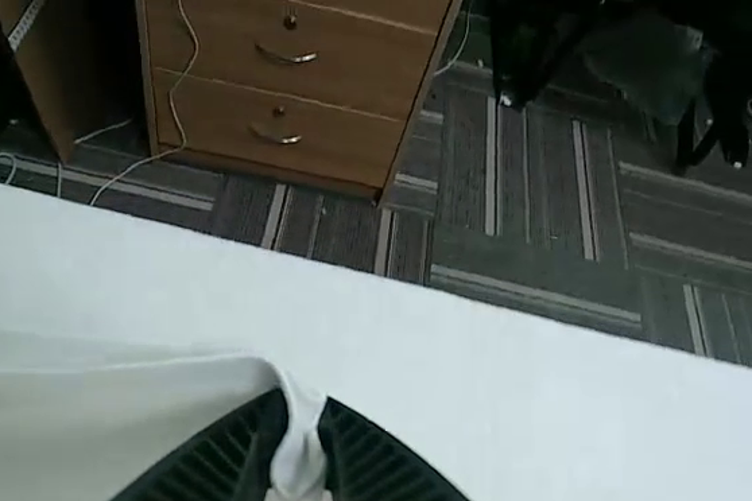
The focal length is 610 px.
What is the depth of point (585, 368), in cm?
35.2
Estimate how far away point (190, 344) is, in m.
0.314
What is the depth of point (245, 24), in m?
1.127
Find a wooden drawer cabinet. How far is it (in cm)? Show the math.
Position in the image: (280, 81)
Edges: (146, 101), (421, 101)
Apparent size = 421 - 146 = 275 px
Physical size: about 57.6 cm
Depth = focal length * physical size / apparent size = 610 * 57.6 / 275 = 127.8 cm
